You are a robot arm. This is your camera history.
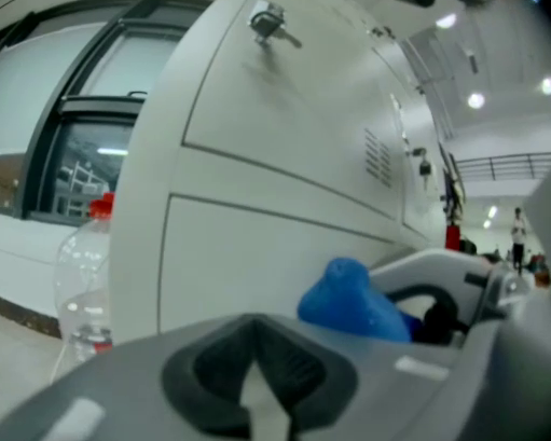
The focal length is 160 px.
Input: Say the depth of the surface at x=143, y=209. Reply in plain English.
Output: The distance from the camera to the surface at x=143, y=209 comes out to 2.8 in.
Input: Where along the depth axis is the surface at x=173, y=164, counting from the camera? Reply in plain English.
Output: The camera sees the surface at x=173, y=164 at a depth of 3.1 in.
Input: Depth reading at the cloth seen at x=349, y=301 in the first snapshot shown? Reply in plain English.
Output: From where the picture was taken, the cloth seen at x=349, y=301 in the first snapshot shown is about 3.0 in away.
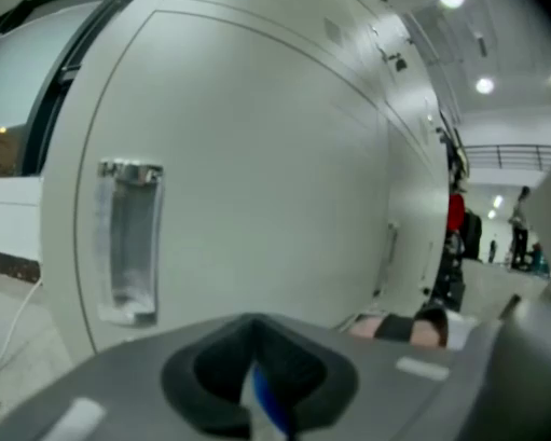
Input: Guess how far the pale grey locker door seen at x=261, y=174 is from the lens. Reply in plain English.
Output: Looking through the camera, the pale grey locker door seen at x=261, y=174 is about 4.4 in away.
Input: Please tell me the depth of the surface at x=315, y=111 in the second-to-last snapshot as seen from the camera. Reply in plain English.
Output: The surface at x=315, y=111 in the second-to-last snapshot has a depth from the camera of 5.4 in.
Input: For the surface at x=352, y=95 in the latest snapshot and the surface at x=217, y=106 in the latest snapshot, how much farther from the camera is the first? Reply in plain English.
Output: Along the optical axis, the surface at x=352, y=95 in the latest snapshot is offset behind the surface at x=217, y=106 in the latest snapshot by 2.6 in.
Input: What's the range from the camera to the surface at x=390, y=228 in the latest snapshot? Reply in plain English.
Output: The distance between the lens and the surface at x=390, y=228 in the latest snapshot is 8.1 in.
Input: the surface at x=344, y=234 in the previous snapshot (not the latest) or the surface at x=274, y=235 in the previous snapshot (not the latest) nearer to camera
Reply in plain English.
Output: Looking at the surface at x=344, y=234 in the previous snapshot (not the latest) and the surface at x=274, y=235 in the previous snapshot (not the latest), what sits nearer the lens is the surface at x=274, y=235 in the previous snapshot (not the latest).
